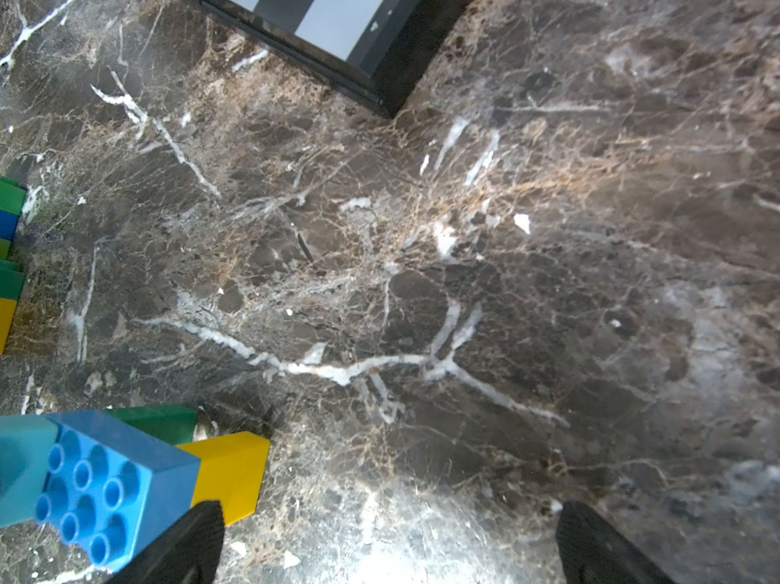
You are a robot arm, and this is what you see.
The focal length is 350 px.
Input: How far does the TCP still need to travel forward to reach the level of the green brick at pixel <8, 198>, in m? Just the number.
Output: 0.208
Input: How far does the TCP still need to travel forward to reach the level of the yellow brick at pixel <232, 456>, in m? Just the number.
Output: 0.041
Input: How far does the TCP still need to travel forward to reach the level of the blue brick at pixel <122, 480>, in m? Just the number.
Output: 0.014
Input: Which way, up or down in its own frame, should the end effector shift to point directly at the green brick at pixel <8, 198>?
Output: up
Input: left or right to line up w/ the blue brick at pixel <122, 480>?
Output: left
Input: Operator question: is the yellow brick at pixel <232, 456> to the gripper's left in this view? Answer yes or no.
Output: yes
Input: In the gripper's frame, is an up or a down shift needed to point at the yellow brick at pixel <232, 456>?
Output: down
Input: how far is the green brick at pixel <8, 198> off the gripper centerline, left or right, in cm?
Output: 28.9 left
